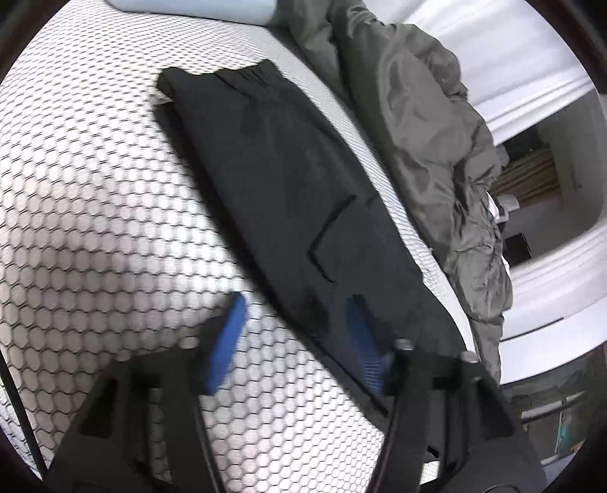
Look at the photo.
So how far is point (458, 214) from point (397, 371) in inches? Reply in plain English. Around 19.1 in, point to point.
At what distance from the camera does point (326, 66) appear in inches? Reply in plain English. I'd say 14.7 in.
Which of the two, point (227, 222) or point (345, 105), is further from the camera? Reply in plain English. Looks like point (345, 105).
Give the depth of point (372, 94) relative to the camera. (Unit: inches) Reply in plain English. Roughly 14.6 in from the viewpoint.
What's the camera depth reading for point (397, 371) in inches? Reply in plain English. Point (397, 371) sits about 2.8 in away.
Depth estimate for point (458, 214), please. (Unit: inches) Reply in plain English. About 16.6 in.
is the camera less than 9 in away from point (372, 129)
Yes or no? No
What's the spatial distance between point (372, 129) and point (372, 94) in inches? Reply in plain English. I'd say 2.9 in.
